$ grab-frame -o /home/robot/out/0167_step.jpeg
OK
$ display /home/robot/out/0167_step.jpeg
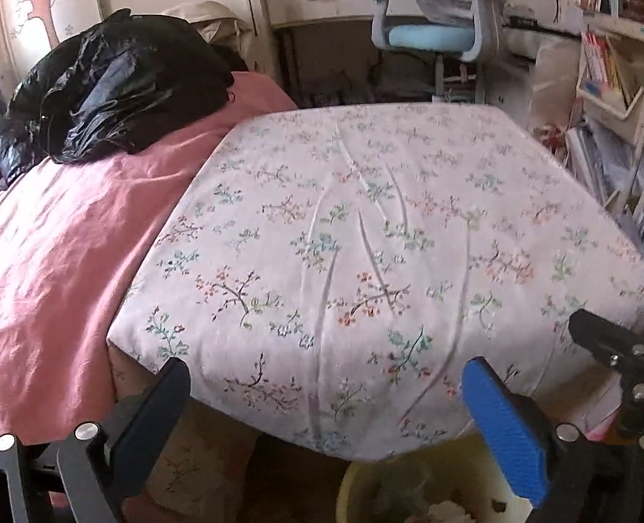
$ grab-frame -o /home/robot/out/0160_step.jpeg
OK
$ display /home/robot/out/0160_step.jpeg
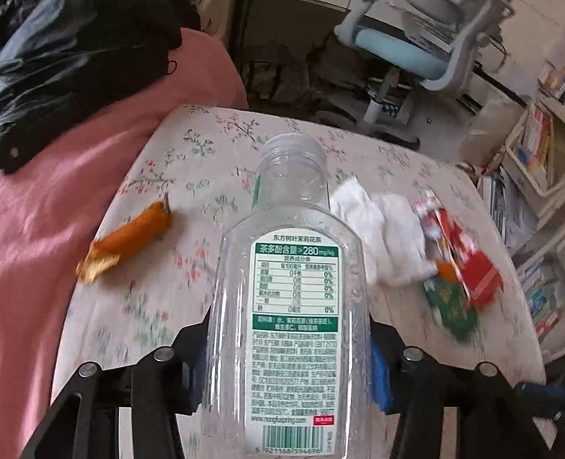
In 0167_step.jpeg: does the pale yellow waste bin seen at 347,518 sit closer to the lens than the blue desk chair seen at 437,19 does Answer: yes
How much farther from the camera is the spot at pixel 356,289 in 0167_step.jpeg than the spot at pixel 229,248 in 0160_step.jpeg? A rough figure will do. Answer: 6 in
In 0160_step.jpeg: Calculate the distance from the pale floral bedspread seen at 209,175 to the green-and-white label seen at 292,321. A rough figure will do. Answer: 8 in
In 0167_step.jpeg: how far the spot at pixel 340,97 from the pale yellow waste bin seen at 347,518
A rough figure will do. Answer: 62 in
